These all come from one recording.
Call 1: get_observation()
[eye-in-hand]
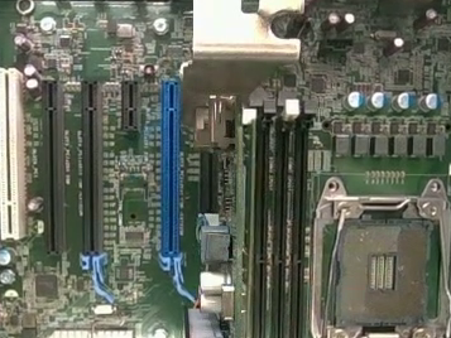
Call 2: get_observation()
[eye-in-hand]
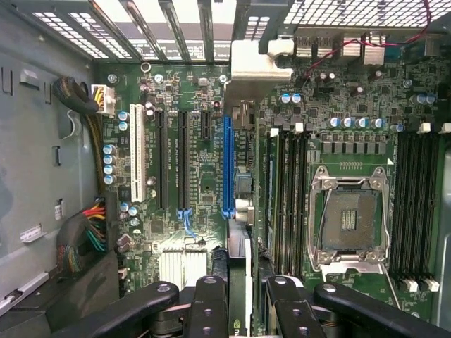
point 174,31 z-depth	7 inches
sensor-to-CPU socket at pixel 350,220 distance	10 inches
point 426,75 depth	10 inches
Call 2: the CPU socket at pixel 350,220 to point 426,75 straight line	6 inches
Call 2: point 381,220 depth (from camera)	10 inches
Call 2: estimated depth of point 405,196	10 inches
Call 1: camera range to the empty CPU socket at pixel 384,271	11 inches
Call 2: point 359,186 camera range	10 inches
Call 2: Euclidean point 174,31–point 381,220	10 inches
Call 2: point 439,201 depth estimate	11 inches
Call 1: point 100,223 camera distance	10 inches
